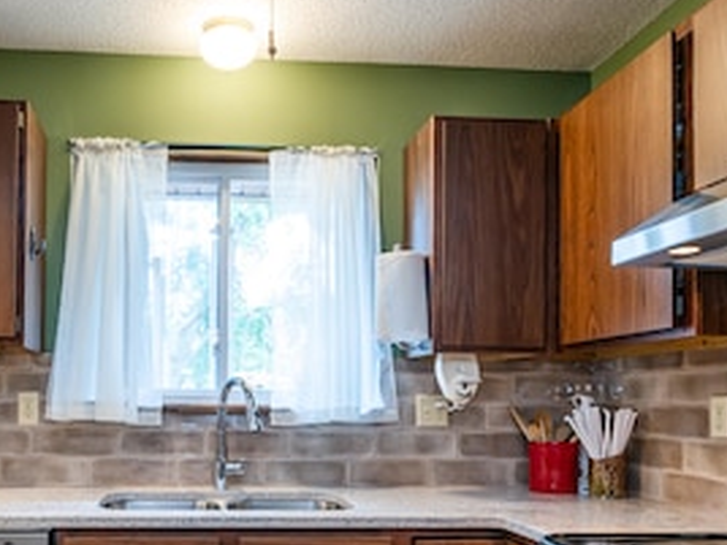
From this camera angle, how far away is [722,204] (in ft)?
5.12

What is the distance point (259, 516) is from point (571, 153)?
4.74ft

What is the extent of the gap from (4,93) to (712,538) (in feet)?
8.22

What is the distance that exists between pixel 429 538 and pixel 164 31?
1.81 m

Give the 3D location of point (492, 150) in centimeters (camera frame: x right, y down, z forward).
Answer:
(38, -37, 268)

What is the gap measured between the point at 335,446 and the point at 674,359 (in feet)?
3.53

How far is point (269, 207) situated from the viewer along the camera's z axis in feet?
9.33

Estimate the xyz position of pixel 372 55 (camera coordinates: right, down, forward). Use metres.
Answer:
(0.01, -0.74, 2.96)

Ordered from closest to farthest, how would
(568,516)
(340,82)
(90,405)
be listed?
(568,516)
(90,405)
(340,82)

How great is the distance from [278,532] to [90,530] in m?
0.49

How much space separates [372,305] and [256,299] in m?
0.41

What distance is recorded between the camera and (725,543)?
184 centimetres

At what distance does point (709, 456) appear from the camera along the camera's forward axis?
2.34 metres

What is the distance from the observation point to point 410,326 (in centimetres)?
258

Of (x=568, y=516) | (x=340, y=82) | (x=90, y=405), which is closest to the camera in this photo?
(x=568, y=516)

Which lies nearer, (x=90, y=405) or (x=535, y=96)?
(x=90, y=405)

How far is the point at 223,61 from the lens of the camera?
2.34m

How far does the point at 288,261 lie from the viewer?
9.08 ft

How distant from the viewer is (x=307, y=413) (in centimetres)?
264

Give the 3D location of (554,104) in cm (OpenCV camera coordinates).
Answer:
(66, -59, 318)

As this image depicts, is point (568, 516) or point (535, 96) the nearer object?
point (568, 516)

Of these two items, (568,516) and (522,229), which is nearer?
(568,516)

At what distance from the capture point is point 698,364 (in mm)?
2440
